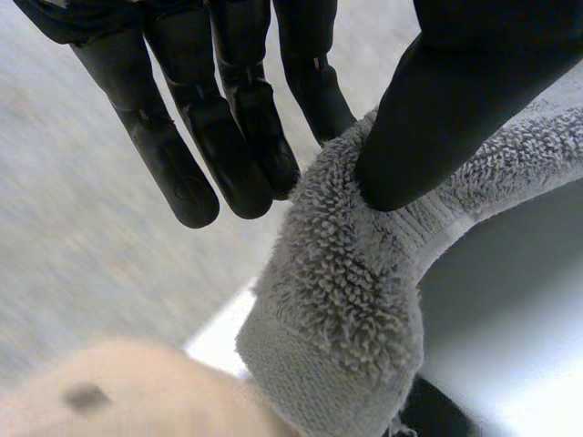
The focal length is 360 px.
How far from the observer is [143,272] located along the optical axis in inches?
19.67

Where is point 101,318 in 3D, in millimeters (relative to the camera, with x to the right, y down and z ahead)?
(-258, 131, 481)

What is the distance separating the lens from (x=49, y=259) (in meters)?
0.454

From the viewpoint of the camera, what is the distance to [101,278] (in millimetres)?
478

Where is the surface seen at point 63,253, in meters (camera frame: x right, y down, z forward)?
(-0.297, 0.042, 0.459)

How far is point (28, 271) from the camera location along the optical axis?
17.59 inches

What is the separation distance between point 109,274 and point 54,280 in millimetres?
65

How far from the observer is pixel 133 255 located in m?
0.493

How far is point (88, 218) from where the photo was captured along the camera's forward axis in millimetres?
469

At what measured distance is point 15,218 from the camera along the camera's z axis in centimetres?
43.7

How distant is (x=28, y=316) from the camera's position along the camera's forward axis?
45.0cm

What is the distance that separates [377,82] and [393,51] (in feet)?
0.220

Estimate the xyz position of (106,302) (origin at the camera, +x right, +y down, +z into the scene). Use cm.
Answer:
(-25.3, 11.0, 48.2)

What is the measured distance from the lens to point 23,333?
449 mm

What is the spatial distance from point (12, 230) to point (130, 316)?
7.09 inches
